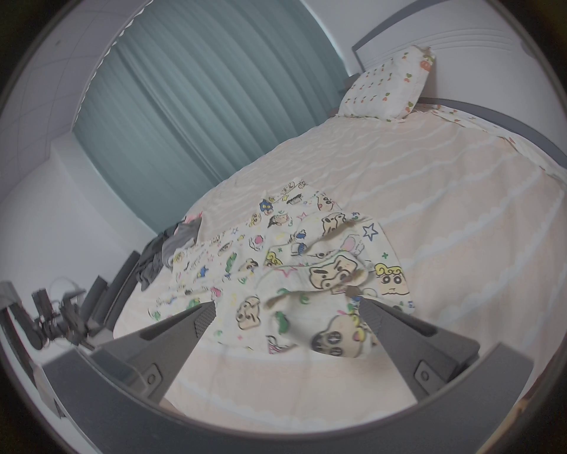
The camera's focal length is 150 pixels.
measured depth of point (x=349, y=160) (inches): 15.0
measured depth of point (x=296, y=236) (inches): 10.3
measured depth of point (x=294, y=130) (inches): 53.3
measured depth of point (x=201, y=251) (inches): 17.2
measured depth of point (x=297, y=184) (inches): 16.9
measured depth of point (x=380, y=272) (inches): 6.2
